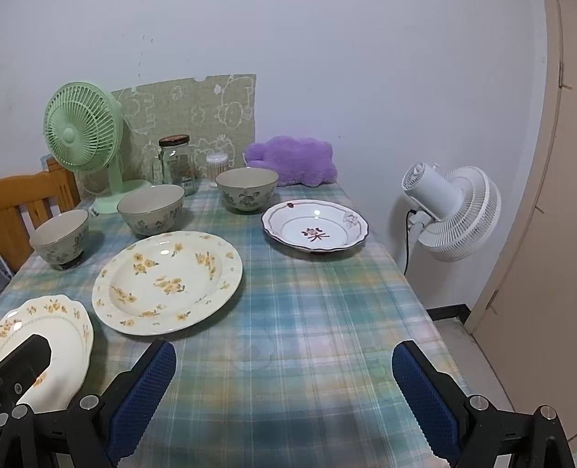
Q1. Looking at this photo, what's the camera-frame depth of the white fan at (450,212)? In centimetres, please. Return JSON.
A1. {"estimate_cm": 64.6}

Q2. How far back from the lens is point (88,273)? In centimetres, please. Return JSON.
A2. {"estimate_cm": 37.2}

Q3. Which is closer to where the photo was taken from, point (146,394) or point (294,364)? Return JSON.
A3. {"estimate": "point (146,394)"}

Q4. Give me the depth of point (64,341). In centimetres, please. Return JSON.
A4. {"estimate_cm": 24.3}

